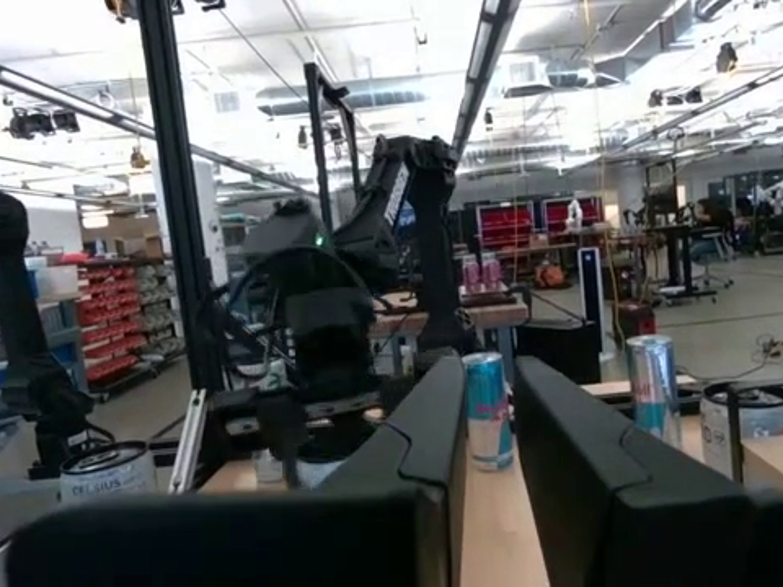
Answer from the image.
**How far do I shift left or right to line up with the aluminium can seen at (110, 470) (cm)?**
left: 22.7 centimetres

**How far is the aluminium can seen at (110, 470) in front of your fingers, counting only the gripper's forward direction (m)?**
approx. 0.189 metres

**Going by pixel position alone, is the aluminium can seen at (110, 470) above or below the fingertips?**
below

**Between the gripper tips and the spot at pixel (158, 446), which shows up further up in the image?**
the gripper tips

